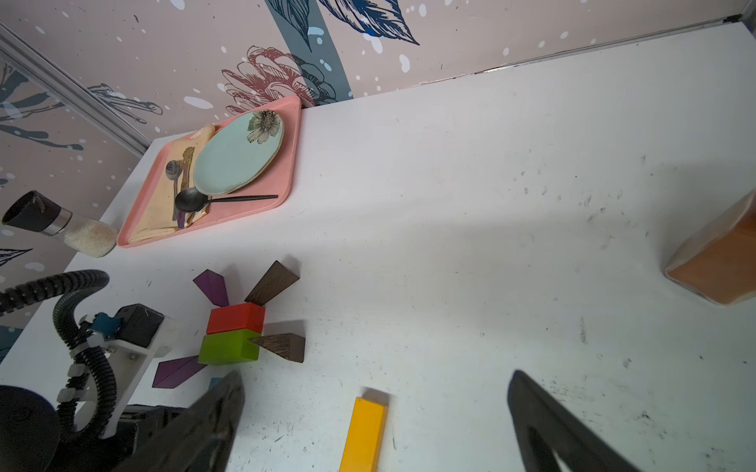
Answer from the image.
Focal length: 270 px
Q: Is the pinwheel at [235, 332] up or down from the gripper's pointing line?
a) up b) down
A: b
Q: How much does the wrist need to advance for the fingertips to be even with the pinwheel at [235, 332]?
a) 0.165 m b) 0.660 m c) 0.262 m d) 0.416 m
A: a
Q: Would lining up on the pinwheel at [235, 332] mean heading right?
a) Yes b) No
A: b
